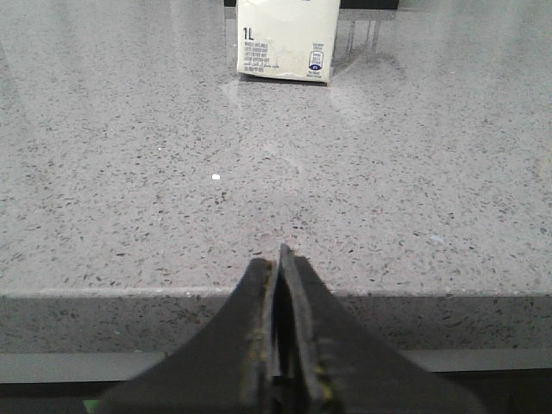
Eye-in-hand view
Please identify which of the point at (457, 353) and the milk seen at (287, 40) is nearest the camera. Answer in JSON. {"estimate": "point at (457, 353)"}
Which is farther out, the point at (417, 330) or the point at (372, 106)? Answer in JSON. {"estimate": "point at (372, 106)"}
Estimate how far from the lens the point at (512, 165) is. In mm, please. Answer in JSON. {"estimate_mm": 248}
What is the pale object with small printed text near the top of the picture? It looks like the lower part of a drink carton marked 1L.
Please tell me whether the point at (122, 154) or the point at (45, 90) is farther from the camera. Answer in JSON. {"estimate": "point at (45, 90)"}
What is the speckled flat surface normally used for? Setting things down and working on
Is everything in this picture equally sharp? No, the dark shape at the bottom centre is much blurrier than the speckled surface.
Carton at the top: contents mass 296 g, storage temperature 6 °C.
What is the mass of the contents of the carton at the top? The contents of the carton have a mass of 296 g.
